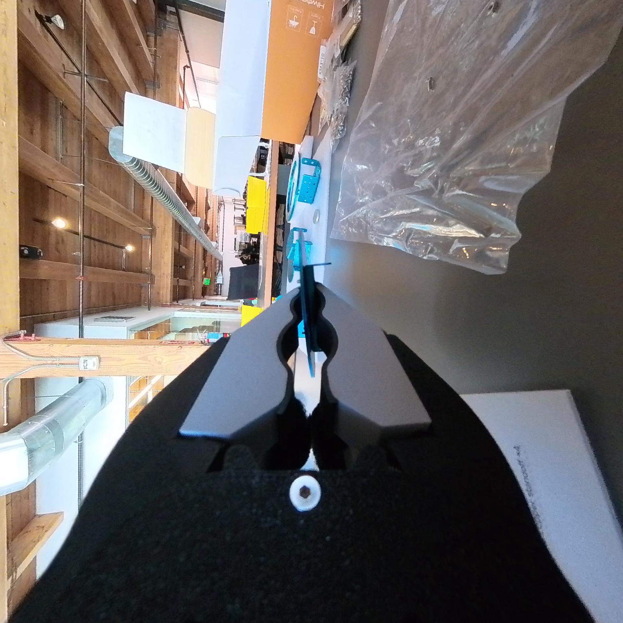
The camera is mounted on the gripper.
<question>Which of the white foam block at (x=539, y=472) and the dark table at (x=472, y=337) is the camera farther from? Format: JSON</question>
<answer>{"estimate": "dark table"}</answer>
<question>Can you tell me which is farther away, the point at (x=16, y=449) or the thin flat blue metal plate at (x=308, y=313)? Format: JSON</question>
<answer>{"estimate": "point at (x=16, y=449)"}</answer>
<question>Can you tell me which is farther away, the point at (x=97, y=386) or the orange box at (x=290, y=67)? Format: JSON</question>
<answer>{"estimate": "point at (x=97, y=386)"}</answer>
<question>In three-dimensional space, how far apart are the point at (x=376, y=251) and the point at (x=355, y=352) in centimeters? Format: JSON</question>
<answer>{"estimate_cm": 14.1}</answer>
